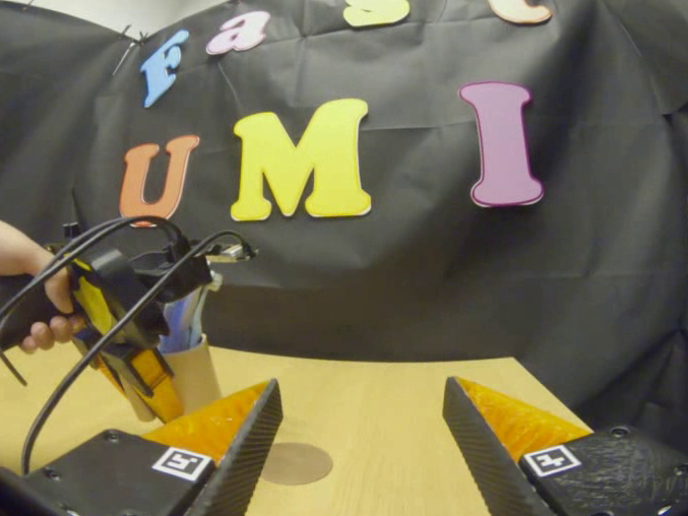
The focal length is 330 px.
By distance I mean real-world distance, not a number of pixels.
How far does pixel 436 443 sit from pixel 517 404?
34.3 centimetres

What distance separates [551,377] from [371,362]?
42.8cm

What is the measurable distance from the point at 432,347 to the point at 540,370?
26.5cm

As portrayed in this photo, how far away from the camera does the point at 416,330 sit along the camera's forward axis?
2.297ft

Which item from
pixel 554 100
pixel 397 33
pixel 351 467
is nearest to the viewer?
pixel 351 467

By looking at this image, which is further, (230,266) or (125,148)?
(125,148)

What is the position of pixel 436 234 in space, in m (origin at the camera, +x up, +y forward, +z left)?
(0.055, 0.657, -0.192)

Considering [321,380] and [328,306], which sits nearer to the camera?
[321,380]

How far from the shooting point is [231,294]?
0.788 m

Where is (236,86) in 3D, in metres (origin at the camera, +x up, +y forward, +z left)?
(0.571, 0.808, 0.333)

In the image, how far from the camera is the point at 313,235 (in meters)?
0.751

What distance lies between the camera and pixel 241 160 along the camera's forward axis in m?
0.809

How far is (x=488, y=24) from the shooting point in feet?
1.876

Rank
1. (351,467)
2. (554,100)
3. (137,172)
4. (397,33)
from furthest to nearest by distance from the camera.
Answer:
(137,172), (397,33), (554,100), (351,467)

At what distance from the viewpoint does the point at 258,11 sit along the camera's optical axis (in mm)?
793

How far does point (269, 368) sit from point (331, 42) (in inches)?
38.32

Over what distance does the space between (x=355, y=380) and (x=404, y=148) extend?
0.565 metres

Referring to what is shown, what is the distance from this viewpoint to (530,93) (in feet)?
1.765

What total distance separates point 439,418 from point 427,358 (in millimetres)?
274

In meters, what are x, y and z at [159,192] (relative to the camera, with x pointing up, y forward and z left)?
(0.220, 0.881, 0.582)

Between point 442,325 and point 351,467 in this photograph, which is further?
point 442,325

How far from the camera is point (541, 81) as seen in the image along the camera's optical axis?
1.729ft

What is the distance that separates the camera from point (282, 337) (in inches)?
30.34
